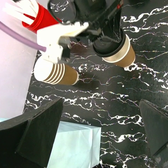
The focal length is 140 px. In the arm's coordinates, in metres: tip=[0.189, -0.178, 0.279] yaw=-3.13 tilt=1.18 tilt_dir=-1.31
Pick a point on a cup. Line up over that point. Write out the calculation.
Cup: at (126, 57)
Spot straight below the gripper: (151, 113)
Error right in the image: about -0.040 m
Error up in the image: about 0.141 m
Image right, in the arm's axes = (cos(yaw), sin(yaw)) = (cos(-3.13), sin(-3.13)) = (-1.000, -0.012)
Image up, in the arm's axes = (-sin(yaw), cos(yaw)) = (0.012, -1.000)
Move = error right * image right + error up * image up = -0.040 * (-1.000, -0.012) + 0.141 * (0.012, -1.000) = (0.042, -0.141) m
New position = tip + move = (0.189, -0.178) + (0.042, -0.141) = (0.231, -0.319) m
Length of the move = sqrt(0.042^2 + (-0.141)^2) = 0.147 m
Lined up already (within 0.02 m)? 0.147 >= 0.02, so no
